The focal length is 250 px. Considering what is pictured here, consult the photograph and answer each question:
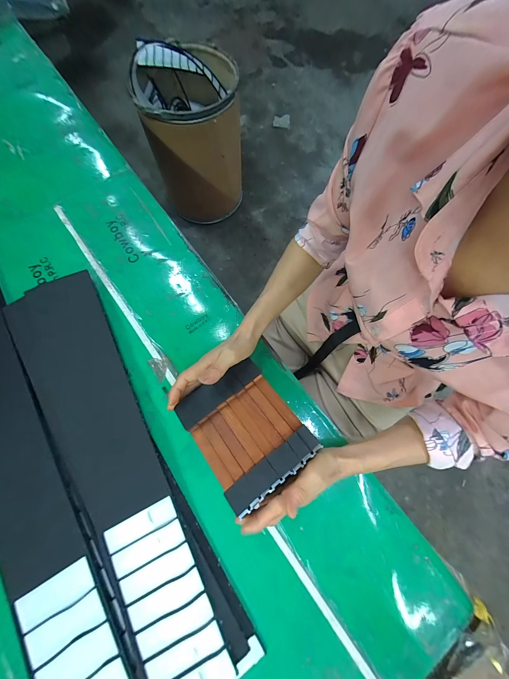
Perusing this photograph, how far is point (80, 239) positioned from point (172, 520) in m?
0.478

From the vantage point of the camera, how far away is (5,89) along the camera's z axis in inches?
21.61

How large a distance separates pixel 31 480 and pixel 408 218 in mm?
523

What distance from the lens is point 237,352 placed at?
32.0cm

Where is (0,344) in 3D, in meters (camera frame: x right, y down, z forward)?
(-0.374, 0.007, 0.365)

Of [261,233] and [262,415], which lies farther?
[261,233]

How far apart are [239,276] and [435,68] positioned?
1.060 meters

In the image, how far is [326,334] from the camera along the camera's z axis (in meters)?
0.459

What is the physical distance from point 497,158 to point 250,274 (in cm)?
109.9

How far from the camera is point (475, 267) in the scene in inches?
7.02

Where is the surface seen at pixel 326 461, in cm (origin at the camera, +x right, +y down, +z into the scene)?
(8.6, 14.5, 29.3)

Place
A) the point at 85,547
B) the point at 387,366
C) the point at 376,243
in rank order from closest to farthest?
the point at 376,243 → the point at 85,547 → the point at 387,366

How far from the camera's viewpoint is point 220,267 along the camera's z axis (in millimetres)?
1190

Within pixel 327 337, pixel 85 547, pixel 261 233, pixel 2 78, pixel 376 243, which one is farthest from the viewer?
pixel 261 233

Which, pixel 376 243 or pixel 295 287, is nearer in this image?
pixel 376 243

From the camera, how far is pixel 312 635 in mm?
307

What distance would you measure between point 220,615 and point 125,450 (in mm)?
226

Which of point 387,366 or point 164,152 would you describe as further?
point 164,152

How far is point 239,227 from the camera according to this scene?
4.076ft

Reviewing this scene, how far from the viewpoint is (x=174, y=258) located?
44.8 centimetres

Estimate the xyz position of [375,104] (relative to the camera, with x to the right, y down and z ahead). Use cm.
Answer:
(9.1, -17.6, 18.5)

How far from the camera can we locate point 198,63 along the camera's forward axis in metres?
0.862

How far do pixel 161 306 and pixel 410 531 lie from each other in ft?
1.618
